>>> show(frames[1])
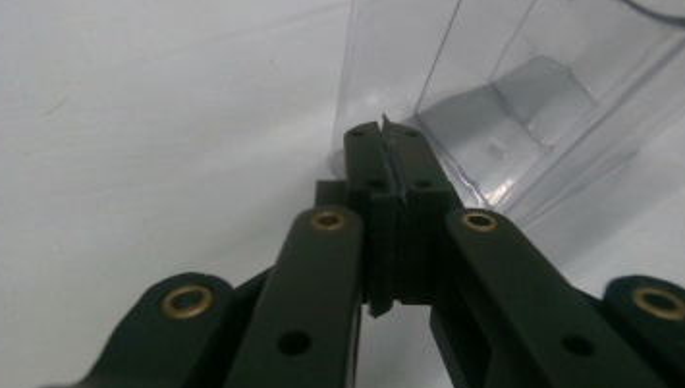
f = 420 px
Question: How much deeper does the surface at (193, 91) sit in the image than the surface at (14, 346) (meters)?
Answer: 0.050 m.

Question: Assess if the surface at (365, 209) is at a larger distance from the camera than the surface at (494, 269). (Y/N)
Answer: Y.

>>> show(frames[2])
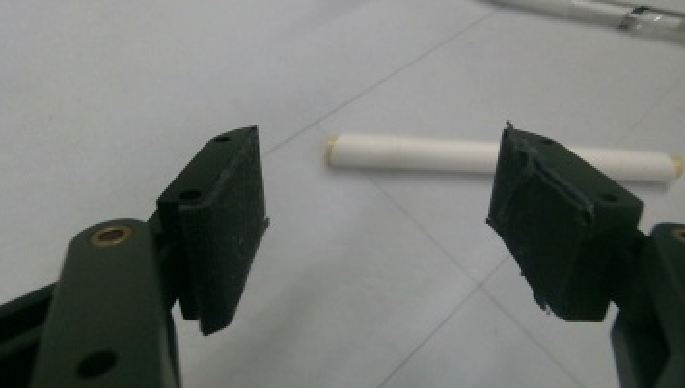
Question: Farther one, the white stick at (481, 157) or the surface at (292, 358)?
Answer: The white stick at (481, 157).

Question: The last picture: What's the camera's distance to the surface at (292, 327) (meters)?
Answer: 0.134 m.

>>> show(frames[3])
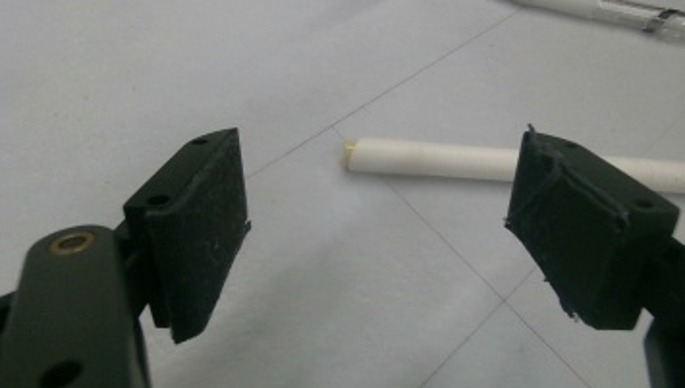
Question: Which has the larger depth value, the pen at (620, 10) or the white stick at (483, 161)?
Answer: The pen.

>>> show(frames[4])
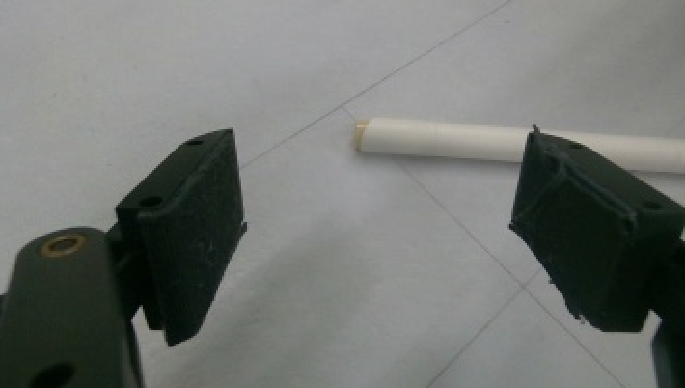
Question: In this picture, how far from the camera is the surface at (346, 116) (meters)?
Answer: 0.160 m.

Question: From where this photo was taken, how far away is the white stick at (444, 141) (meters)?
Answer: 0.148 m.

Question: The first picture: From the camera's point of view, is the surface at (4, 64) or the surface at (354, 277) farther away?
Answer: The surface at (4, 64).

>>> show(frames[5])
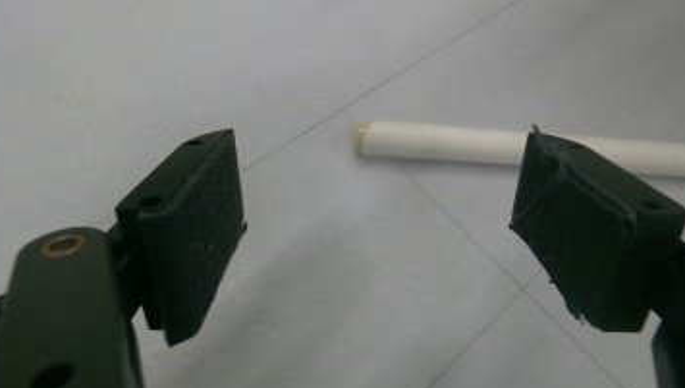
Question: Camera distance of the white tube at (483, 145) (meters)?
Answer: 0.151 m.

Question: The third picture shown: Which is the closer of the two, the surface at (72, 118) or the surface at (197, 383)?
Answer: The surface at (197, 383).

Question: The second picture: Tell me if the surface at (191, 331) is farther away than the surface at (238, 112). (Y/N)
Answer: N.

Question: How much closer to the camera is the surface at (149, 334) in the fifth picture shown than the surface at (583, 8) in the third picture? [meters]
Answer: 0.094 m.

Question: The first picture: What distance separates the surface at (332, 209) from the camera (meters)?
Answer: 0.085 m.

